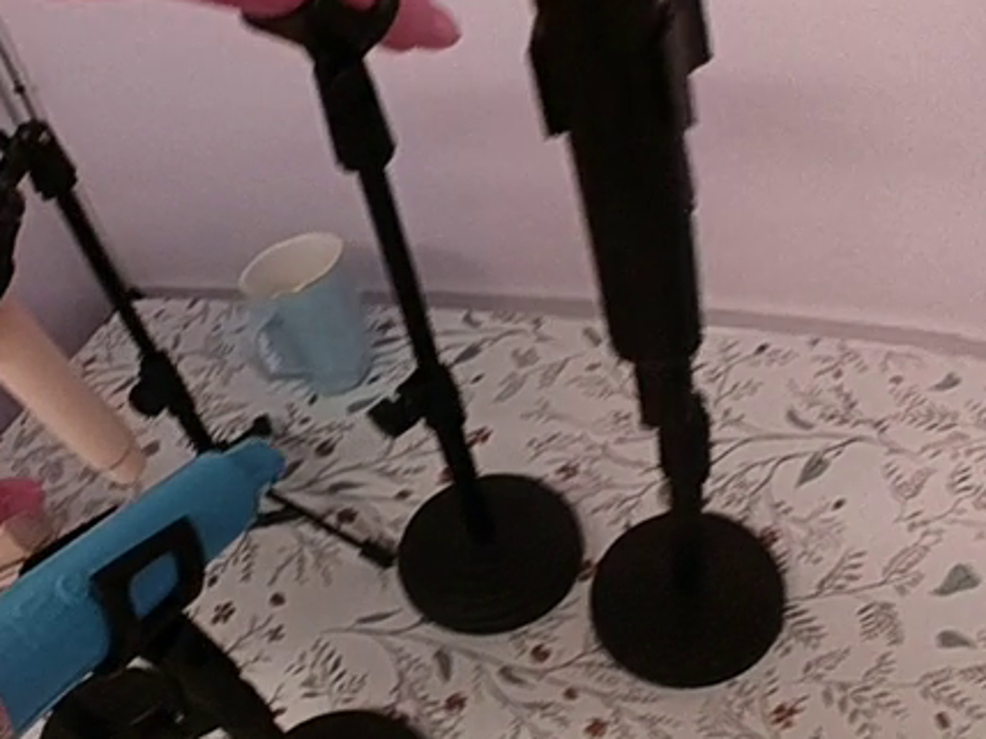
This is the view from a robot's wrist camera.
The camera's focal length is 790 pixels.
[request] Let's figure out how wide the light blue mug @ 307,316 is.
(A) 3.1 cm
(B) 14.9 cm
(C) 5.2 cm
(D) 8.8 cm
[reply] D
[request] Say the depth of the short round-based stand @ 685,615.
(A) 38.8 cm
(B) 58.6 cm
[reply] A
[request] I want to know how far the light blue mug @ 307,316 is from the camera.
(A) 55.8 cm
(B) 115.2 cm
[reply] A
